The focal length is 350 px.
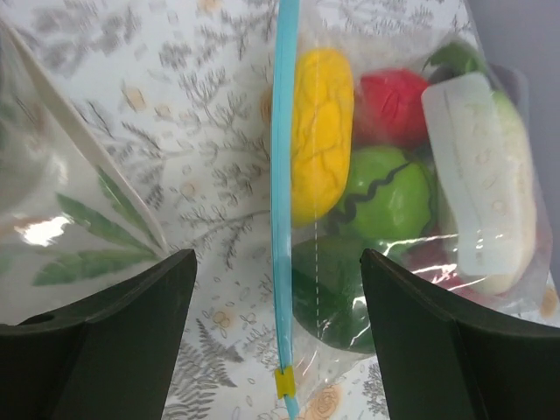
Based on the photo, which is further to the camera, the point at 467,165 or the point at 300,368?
the point at 467,165

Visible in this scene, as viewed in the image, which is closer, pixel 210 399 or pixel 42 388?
pixel 42 388

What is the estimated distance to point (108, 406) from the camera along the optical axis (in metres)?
0.077

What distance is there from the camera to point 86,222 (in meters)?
0.206

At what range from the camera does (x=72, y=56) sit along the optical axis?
0.674 feet

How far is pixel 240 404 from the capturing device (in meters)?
0.255

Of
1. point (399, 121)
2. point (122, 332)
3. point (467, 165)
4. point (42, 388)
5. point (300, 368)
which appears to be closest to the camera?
point (42, 388)

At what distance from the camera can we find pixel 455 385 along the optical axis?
0.069 m

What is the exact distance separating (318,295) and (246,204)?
94 mm

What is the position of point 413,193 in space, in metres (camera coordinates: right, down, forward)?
(0.082, -0.012, 0.211)

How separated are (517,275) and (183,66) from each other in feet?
0.812

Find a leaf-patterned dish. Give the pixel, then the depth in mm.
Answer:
(52, 219), 199 mm

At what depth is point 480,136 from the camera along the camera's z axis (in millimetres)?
204

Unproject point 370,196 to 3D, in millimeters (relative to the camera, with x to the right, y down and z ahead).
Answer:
(55, -11, 211)

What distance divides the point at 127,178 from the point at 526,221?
0.796 ft

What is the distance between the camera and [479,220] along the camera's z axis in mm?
195

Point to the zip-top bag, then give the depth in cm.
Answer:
(337, 302), 18.8 cm

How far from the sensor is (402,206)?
0.209 m

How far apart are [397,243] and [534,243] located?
7.9 cm
